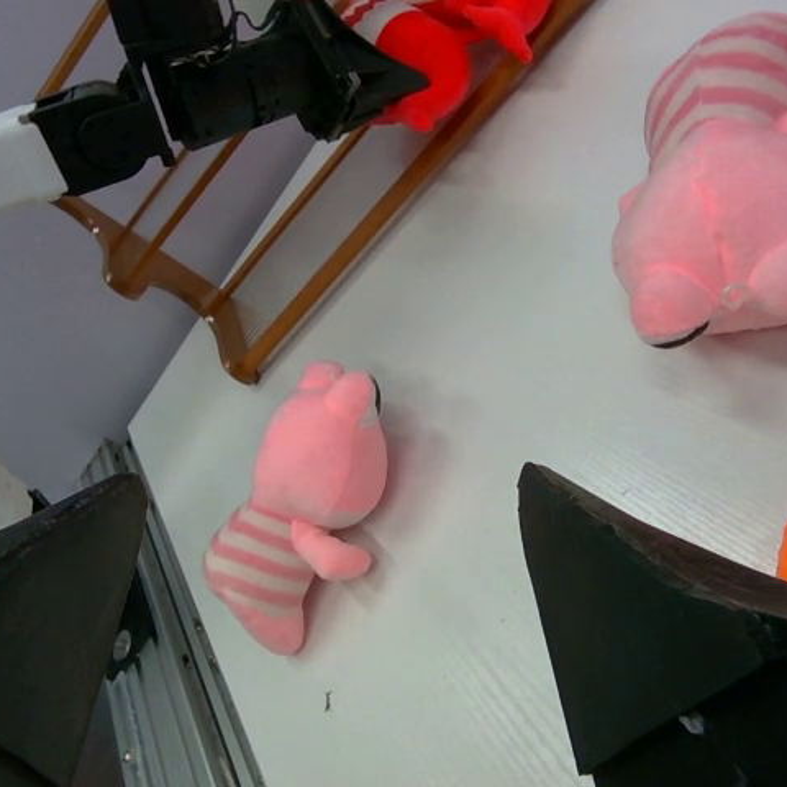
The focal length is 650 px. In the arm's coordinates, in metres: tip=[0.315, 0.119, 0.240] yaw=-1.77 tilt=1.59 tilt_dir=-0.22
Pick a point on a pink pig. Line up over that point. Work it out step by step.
Pink pig: at (745, 233)
Where the gripper would land: (691, 697)
Gap right in the image ~ 0.105 m
Gap up in the image ~ 0.145 m
Image right, in the arm's axes = (cos(yaw), sin(yaw)) = (cos(-1.77), sin(-1.77)) = (-0.198, -0.980)
Image up, in the arm's axes = (-sin(yaw), cos(yaw)) = (0.980, -0.198)
Move = gap right * image right + gap up * image up = 0.105 * (-0.198, -0.980) + 0.145 * (0.980, -0.198) = (0.121, -0.132) m
New position = tip + move = (0.315, 0.119) + (0.121, -0.132) = (0.436, -0.013) m
Distance to move = sqrt(0.121**2 + (-0.132)**2) = 0.179 m
Lined up before moving (within 0.02 m)? 0.179 >= 0.02, so no
